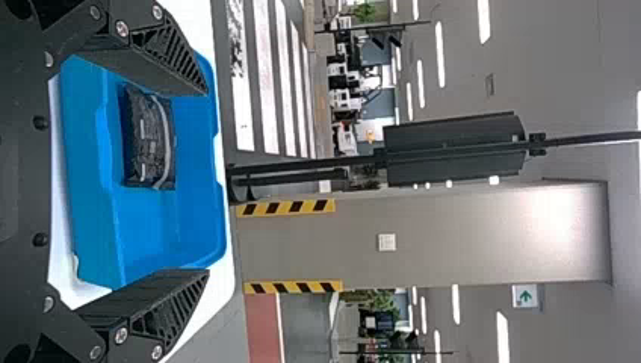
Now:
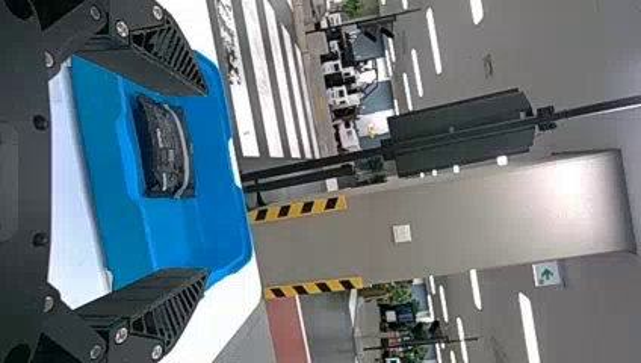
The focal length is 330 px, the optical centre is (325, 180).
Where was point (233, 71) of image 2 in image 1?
[236, 64]
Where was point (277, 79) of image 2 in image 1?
[280, 76]
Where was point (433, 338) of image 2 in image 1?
[409, 348]
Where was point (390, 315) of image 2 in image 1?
[370, 321]
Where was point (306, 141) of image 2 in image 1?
[303, 140]
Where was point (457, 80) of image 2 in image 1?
[458, 96]
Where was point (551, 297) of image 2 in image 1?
[526, 319]
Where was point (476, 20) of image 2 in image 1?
[483, 39]
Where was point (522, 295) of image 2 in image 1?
[500, 314]
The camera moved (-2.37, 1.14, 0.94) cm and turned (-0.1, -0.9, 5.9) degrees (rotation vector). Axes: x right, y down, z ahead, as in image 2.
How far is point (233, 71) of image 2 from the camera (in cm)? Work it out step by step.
In image 1: (236, 64)
Lens distortion: small
Without the rotation = (236, 64) rotated by (0.1, 0.9, -5.9) degrees = (230, 73)
Disparity in x = 230 - 233 = -3 px, too small to triangulate
Depth ≈ 280.3 cm
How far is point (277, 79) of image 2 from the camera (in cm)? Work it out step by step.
In image 1: (280, 76)
Lens distortion: small
Without the rotation = (280, 76) rotated by (0.1, 0.9, -5.9) degrees = (275, 81)
Disparity in x = 275 - 277 = -2 px, too small to triangulate
Depth ≈ 424.9 cm
